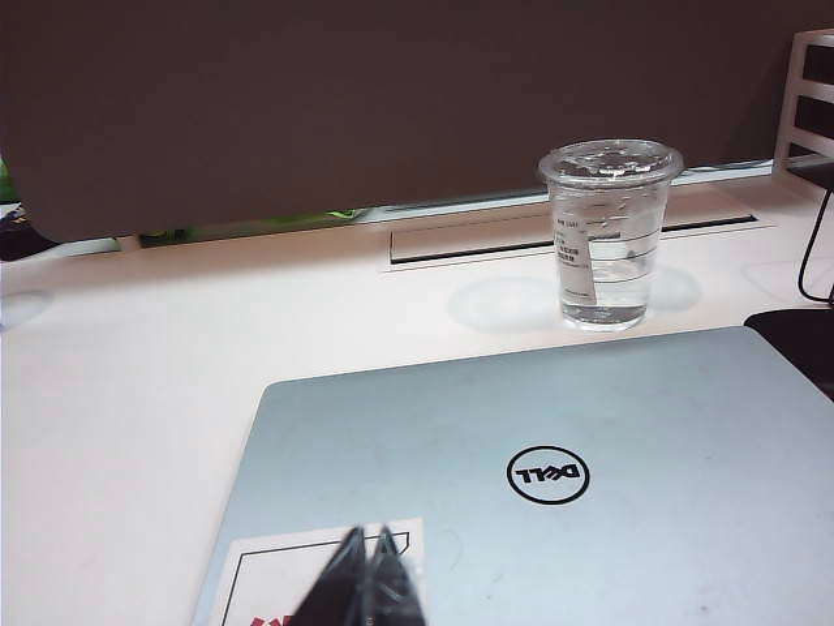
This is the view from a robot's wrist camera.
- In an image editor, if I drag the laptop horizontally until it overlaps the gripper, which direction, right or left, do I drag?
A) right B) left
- B
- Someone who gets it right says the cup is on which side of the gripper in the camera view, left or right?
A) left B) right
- B
